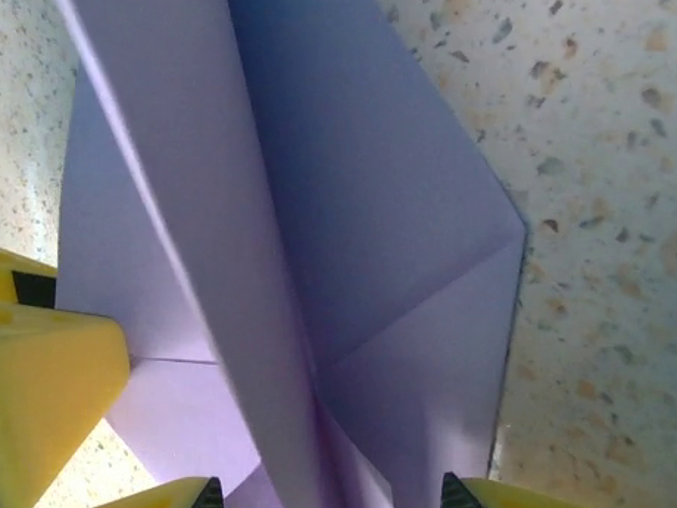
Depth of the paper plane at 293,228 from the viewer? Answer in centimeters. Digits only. 11.6
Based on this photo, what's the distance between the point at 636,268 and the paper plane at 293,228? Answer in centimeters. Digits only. 6.2
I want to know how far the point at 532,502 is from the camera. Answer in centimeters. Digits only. 7.6
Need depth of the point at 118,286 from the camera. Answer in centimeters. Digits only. 12.7
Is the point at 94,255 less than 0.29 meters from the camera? Yes
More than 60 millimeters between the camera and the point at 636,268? Yes
